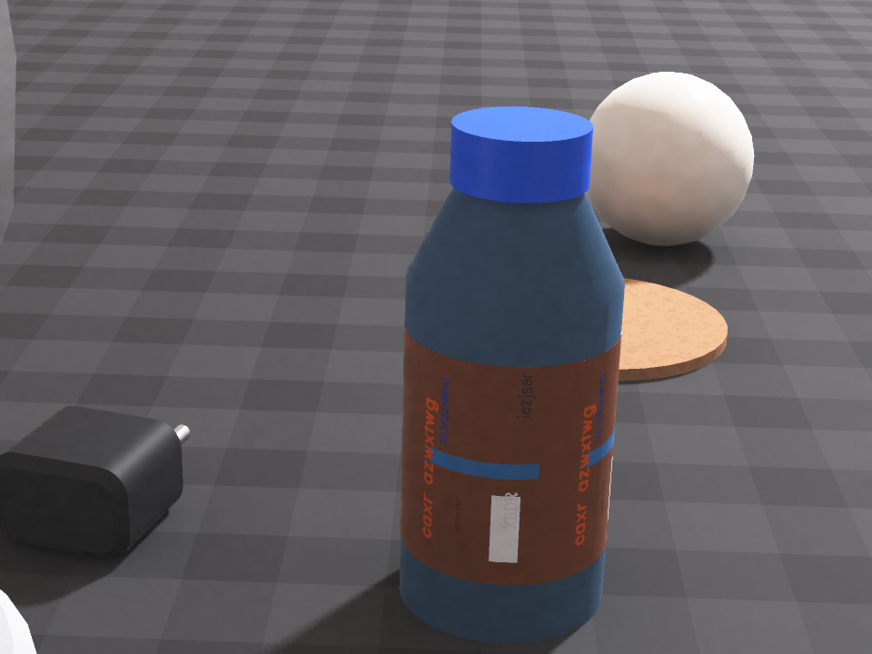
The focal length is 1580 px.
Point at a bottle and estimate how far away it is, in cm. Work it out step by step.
Pixel: (510, 386)
Edges: (505, 642), (519, 106)
Span in pixels = sqrt((519 - 505)^2 + (642 - 106)^2) = 536 px
Physical span: about 11.9 cm
Distance = focal length * physical span / span in pixels = 1580 * 11.9 / 536 = 35.1 cm
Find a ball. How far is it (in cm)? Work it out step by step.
Pixel: (668, 159)
Edges: (666, 245), (675, 72)
Span in pixels = sqrt((675 - 666)^2 + (245 - 72)^2) = 173 px
Physical span: about 6.5 cm
Distance = focal length * physical span / span in pixels = 1580 * 6.5 / 173 = 59.4 cm
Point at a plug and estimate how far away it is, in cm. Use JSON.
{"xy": [90, 480], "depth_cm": 37.3}
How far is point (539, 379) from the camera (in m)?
0.329
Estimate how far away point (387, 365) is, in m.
0.499
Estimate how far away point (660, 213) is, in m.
0.586
